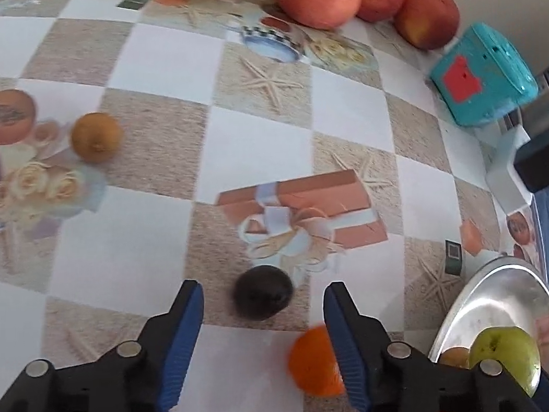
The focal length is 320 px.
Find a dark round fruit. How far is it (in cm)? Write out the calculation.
Position in the image: (261, 295)
Endpoints: (251, 268), (272, 317)
Size in the image = √((272 − 251)² + (317 − 268)²) = 53 px
Actual size ≈ 2.4 cm
Distance = focal length × actual size / size in the image = 320 × 2.4 / 53 = 14.5 cm
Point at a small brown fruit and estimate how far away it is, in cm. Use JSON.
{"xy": [95, 137], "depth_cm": 13.8}
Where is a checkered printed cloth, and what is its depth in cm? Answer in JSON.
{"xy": [171, 65], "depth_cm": 18.8}
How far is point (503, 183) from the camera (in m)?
0.239
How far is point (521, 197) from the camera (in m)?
0.229
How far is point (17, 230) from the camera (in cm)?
12.9
